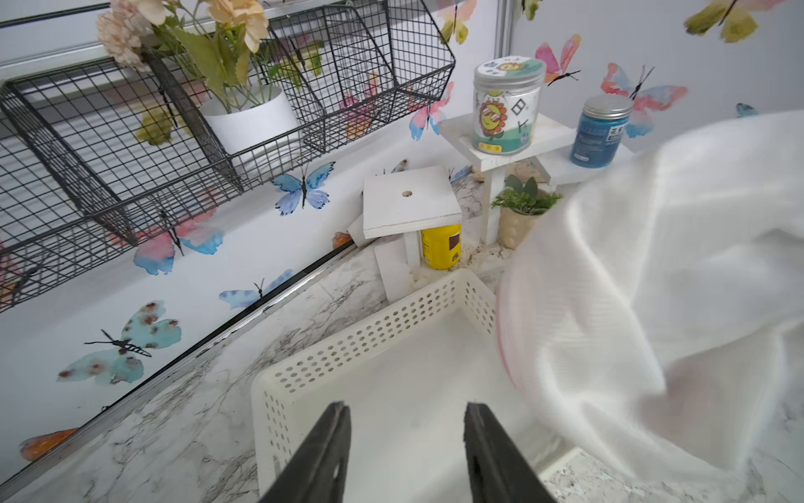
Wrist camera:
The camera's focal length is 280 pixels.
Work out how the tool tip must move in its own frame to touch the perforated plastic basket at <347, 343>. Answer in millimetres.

Left: 83 millimetres, down: 201 millimetres, forward: 247 millimetres

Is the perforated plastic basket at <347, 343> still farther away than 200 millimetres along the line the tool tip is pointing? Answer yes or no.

Yes

